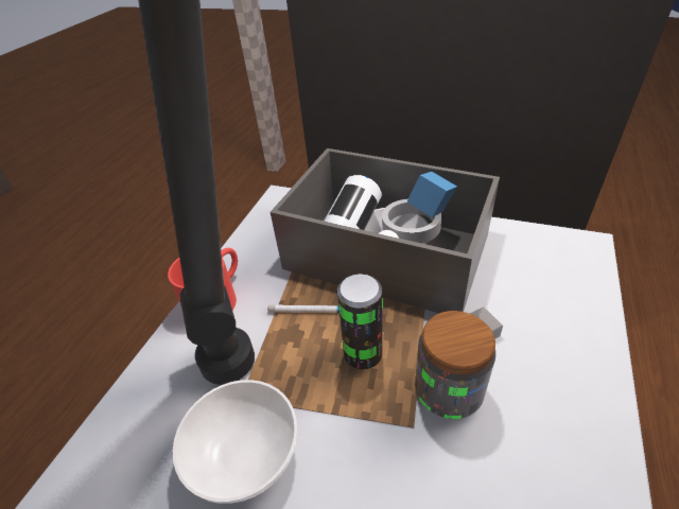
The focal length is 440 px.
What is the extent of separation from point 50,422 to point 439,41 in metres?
1.54

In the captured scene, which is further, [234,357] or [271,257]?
[271,257]

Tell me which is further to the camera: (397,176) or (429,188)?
(397,176)

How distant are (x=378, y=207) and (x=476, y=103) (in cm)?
31.0

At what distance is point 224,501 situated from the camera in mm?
441

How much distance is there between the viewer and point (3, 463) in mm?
1310

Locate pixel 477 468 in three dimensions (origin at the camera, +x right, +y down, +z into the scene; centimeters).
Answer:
(15.4, 23.7, 49.4)

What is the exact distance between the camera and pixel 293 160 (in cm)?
248.6

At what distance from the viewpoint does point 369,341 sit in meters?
0.55

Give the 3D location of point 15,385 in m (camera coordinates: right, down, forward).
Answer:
(-1.100, 0.445, 1.510)

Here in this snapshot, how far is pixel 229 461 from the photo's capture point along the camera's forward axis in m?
0.51

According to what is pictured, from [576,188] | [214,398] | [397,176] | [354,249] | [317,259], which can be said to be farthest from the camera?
[576,188]

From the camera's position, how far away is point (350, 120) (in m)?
1.02

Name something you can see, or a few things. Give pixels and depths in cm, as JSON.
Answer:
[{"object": "marker", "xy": [302, 309], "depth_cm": 66.7}, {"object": "bowl", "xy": [234, 441], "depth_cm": 53.1}, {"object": "block", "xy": [431, 194], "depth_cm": 67.7}, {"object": "can", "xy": [361, 320], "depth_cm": 52.1}]

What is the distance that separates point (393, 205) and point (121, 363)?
1254mm

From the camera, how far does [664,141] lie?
7.774 ft

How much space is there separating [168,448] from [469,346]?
0.38m

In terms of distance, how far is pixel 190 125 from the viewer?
1.238 ft
